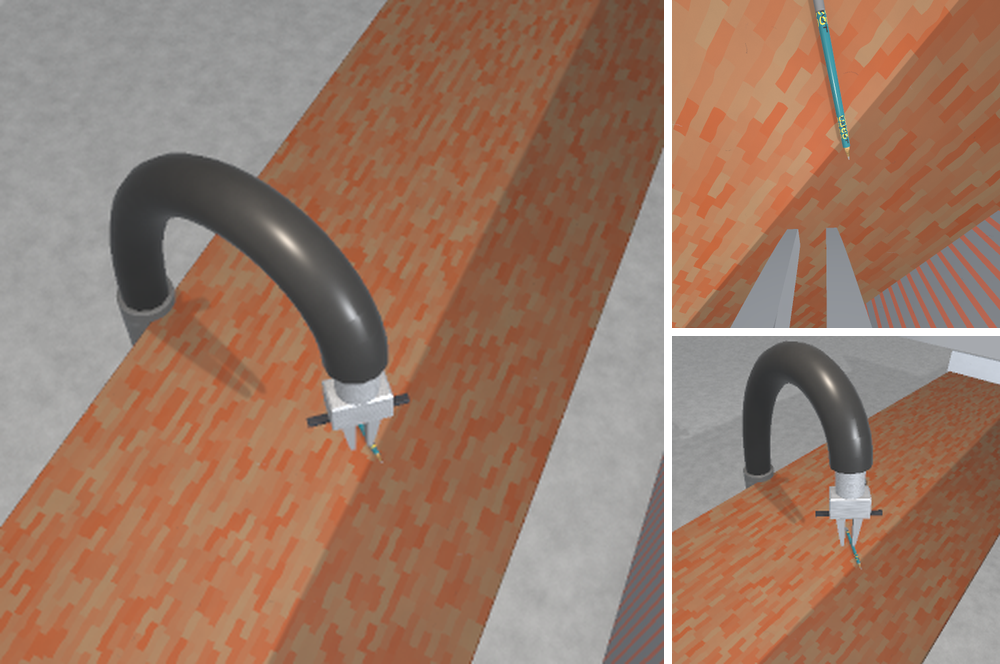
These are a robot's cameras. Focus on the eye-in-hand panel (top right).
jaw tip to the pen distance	126 millimeters
